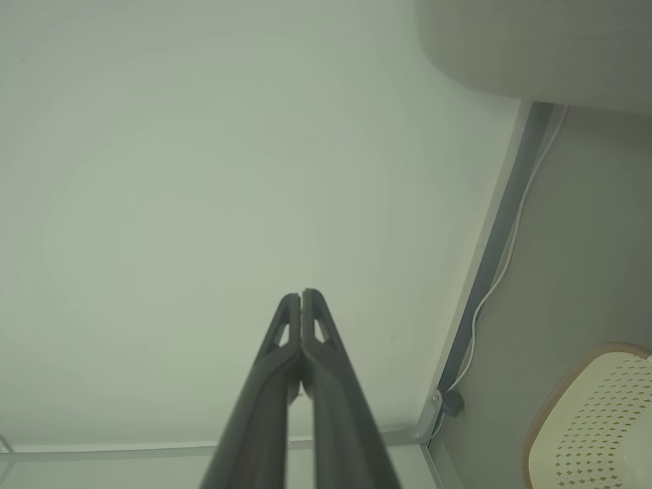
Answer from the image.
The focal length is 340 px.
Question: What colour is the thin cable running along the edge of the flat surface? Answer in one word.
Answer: White

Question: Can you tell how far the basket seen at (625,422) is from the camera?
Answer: 454mm

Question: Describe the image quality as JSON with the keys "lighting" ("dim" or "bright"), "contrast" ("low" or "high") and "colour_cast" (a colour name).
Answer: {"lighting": "dim", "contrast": "low", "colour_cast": "green"}

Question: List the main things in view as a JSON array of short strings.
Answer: ["gripper fingers", "large pale flat surface", "thin cable", "basket with holes", "smooth grey rounded object"]

